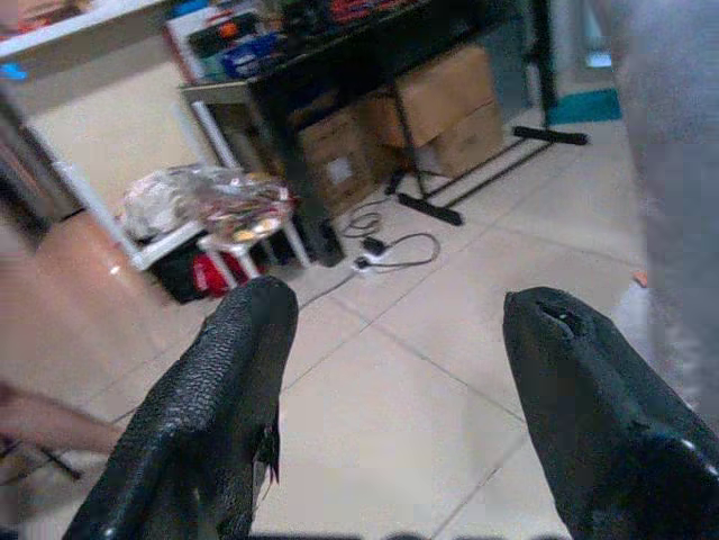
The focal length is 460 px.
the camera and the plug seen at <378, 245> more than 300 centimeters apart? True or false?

false

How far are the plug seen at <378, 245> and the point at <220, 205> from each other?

51.5 centimeters

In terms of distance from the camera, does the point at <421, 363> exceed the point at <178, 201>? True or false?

false

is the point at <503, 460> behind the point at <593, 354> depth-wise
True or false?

true

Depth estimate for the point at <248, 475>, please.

7.0 centimeters

